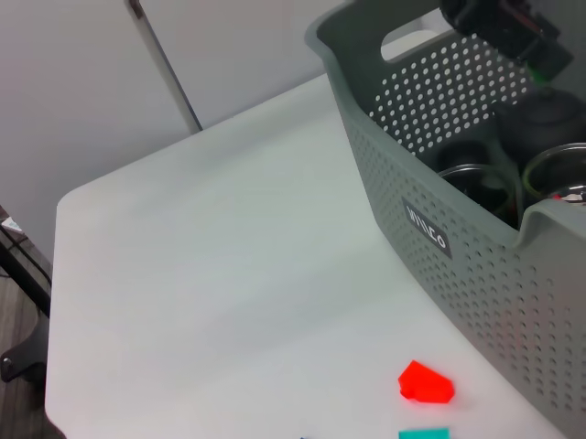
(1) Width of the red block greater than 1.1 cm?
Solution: Yes.
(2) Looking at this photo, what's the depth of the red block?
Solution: 37.3 cm.
